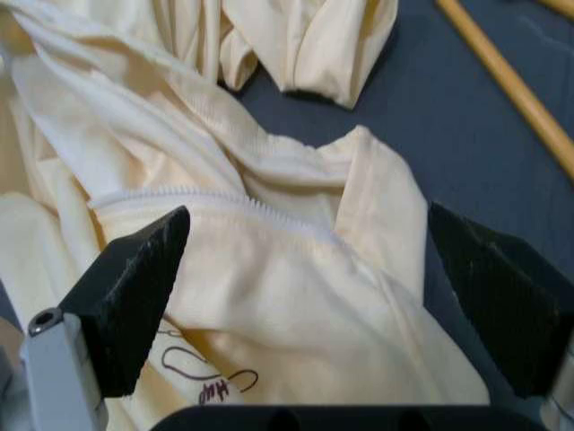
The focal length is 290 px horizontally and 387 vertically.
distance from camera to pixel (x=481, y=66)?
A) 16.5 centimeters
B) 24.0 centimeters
B
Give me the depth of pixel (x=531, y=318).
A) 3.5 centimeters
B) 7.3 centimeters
B
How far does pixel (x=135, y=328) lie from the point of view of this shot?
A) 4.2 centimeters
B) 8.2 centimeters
B
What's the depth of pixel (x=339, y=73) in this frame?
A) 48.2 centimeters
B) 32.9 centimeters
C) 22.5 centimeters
C
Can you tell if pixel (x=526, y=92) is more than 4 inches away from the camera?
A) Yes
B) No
A
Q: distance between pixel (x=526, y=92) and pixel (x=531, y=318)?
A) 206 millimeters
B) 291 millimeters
A
